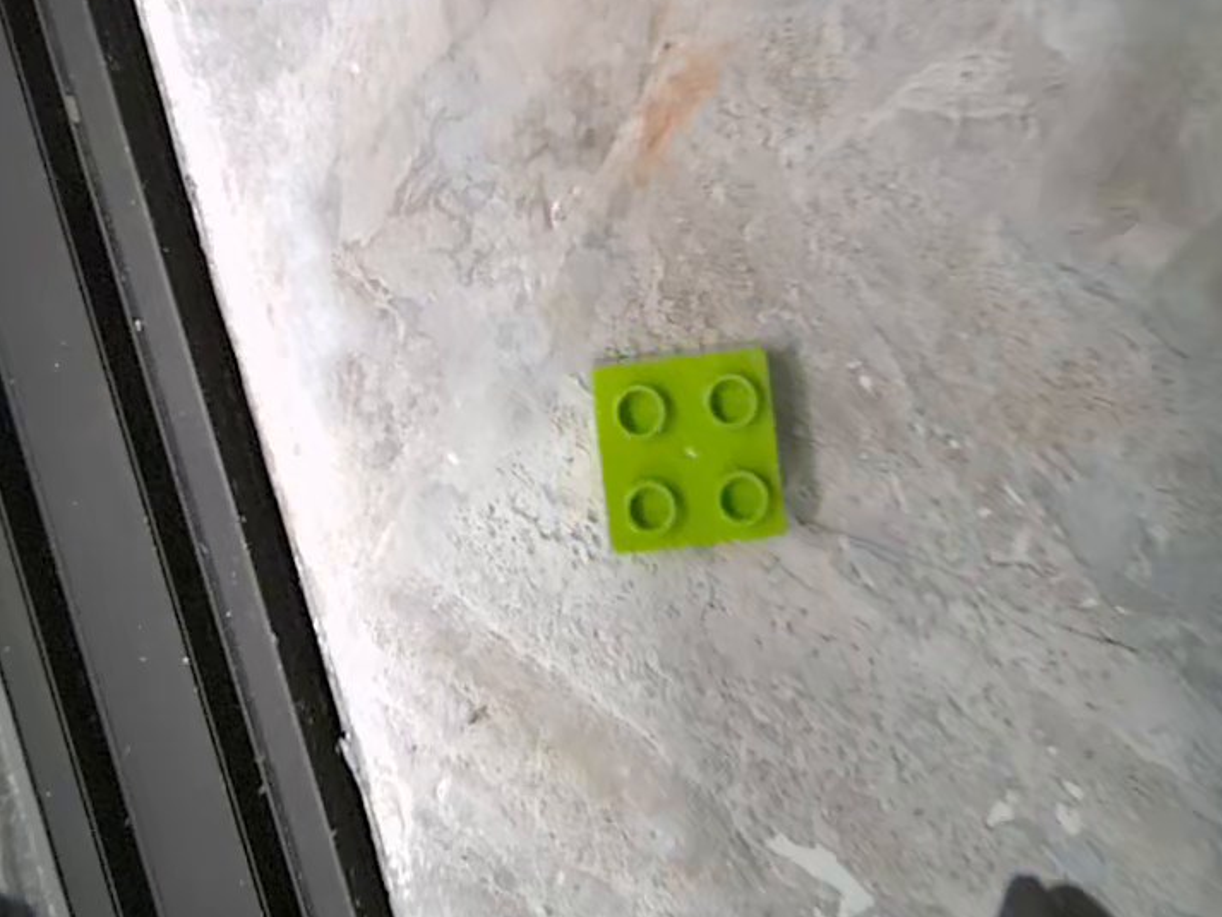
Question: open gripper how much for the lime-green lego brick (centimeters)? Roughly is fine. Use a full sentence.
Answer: Measured across, the lime-green lego brick comes to 3 cm.

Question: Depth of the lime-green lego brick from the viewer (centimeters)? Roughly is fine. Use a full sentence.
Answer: Relative to the camera, the lime-green lego brick sits at a depth of 21 cm.

